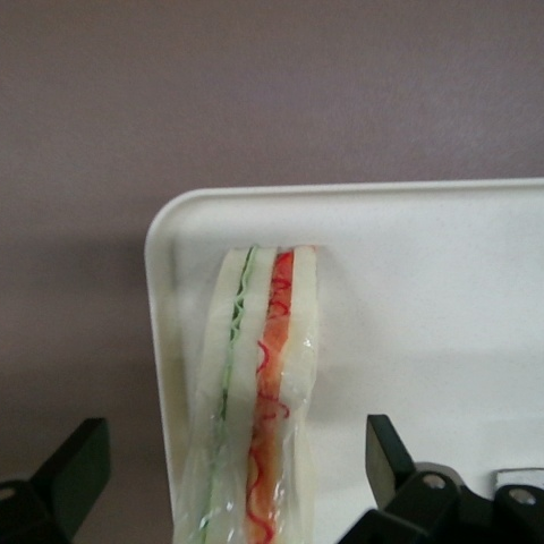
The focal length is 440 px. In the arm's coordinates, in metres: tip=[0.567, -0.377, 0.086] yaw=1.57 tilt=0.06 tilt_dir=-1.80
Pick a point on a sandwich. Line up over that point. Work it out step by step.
Sandwich: pixel (257, 397)
Going straight down, the gripper lands at: (266, 401)
Error right in the image ≈ -0.004 m
Error up in the image ≈ 0.001 m
Image right, in the arm's axes = (cos(yaw), sin(yaw)) = (cos(1.57), sin(1.57)) = (0.001, 1.000)
Image up, in the arm's axes = (-sin(yaw), cos(yaw)) = (-1.000, 0.001)
Move = error right × image right + error up × image up = -0.004 × (0.001, 1.000) + 0.001 × (-1.000, 0.001) = (-0.001, -0.004) m
New position = tip + move = (0.567, -0.377) + (-0.001, -0.004) = (0.566, -0.381) m
Distance to move = √((-0.001)² + (-0.004)²) = 0.004 m
Lined up to begin with (within 0.02 m)? 0.004 < 0.02, so yes
